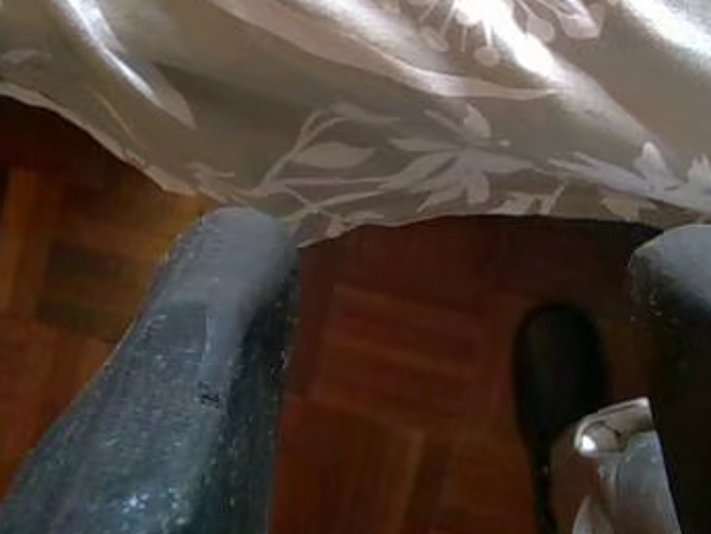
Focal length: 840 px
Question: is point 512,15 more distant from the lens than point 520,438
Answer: Nope

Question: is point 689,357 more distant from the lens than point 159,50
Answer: Nope

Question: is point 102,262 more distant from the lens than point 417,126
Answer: Yep

